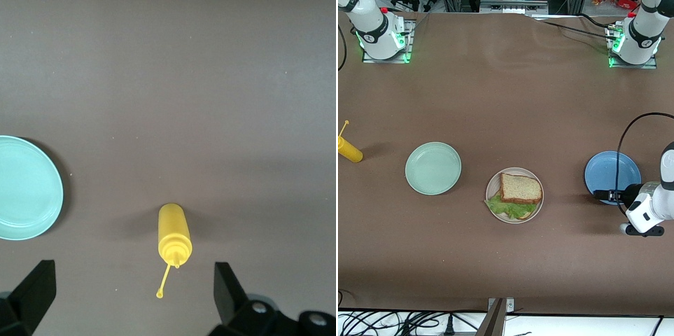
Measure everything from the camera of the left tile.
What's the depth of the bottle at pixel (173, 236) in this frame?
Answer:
38.4cm.
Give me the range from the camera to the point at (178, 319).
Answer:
56.9cm.
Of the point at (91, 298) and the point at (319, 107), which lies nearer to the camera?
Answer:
The point at (319, 107).
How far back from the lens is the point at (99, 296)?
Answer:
55.4cm.
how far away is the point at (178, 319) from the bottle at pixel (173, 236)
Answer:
29.1cm.
